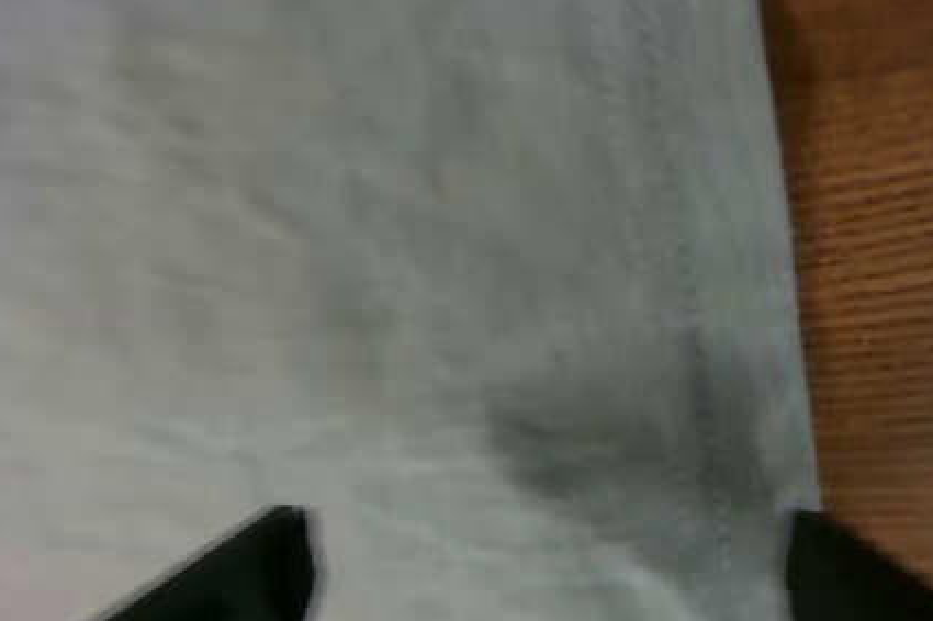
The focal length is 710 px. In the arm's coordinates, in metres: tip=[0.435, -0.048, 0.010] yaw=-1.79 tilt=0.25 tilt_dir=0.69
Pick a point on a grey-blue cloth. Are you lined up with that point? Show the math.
Grey-blue cloth: at (323, 227)
Going straight down, the gripper lands at: (574, 463)
Gap right in the image ≈ -0.041 m
Gap up in the image ≈ 0.036 m
Image right, in the arm's axes = (cos(yaw), sin(yaw)) = (cos(-1.79), sin(-1.79)) = (-0.217, -0.976)
Image up, in the arm's axes = (-sin(yaw), cos(yaw)) = (0.976, -0.217)
Move = gap right × image right + gap up × image up = -0.041 × (-0.217, -0.976) + 0.036 × (0.976, -0.217) = (0.044, 0.032) m
New position = tip + move = (0.435, -0.048) + (0.044, 0.032) = (0.479, -0.016) m
Length of the move = √(0.044² + 0.032²) = 0.054 m
Lined up (within 0.02 m)? 0.054 ≥ 0.02, so no
